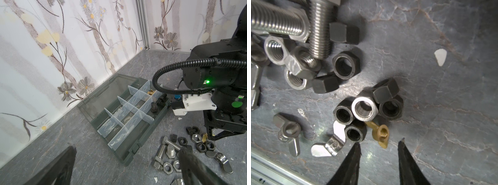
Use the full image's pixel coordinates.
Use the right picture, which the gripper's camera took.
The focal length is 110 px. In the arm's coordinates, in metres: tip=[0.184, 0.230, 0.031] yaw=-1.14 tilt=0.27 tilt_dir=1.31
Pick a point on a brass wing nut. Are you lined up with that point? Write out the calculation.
Brass wing nut: at (382, 133)
Going straight down, the gripper lands at: (378, 142)
Gap right in the image ≈ 0.003 m
Gap up in the image ≈ 0.006 m
Image right, in the arm's axes = (cos(yaw), sin(yaw)) = (cos(-1.14), sin(-1.14)) = (0.418, -0.909)
Image up, in the arm's axes = (-sin(yaw), cos(yaw)) = (0.909, 0.418)
Move = gap right × image right + gap up × image up = 0.003 × (0.418, -0.909) + 0.006 × (0.909, 0.418) = (0.007, 0.000) m
Target = tip + move = (0.184, 0.230) + (0.007, 0.000) = (0.191, 0.230) m
Distance to move = √(0.007² + 0.000²) = 0.007 m
Lined up (within 0.02 m)? 0.007 < 0.02, so yes
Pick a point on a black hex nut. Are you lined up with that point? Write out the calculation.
Black hex nut: at (355, 133)
Going straight down, the gripper lands at: (378, 142)
Gap right in the image ≈ -0.028 m
Gap up in the image ≈ 0.000 m
Image right, in the arm's axes = (cos(yaw), sin(yaw)) = (cos(-1.14), sin(-1.14)) = (0.418, -0.909)
Image up, in the arm's axes = (-sin(yaw), cos(yaw)) = (0.909, 0.418)
Move = gap right × image right + gap up × image up = -0.028 × (0.418, -0.909) + 0.000 × (0.909, 0.418) = (-0.012, 0.025) m
Target = tip + move = (0.184, 0.230) + (-0.012, 0.025) = (0.172, 0.255) m
Distance to move = √((-0.012)² + 0.025²) = 0.028 m
Lined up (within 0.02 m)? 0.028 ≥ 0.02, so no
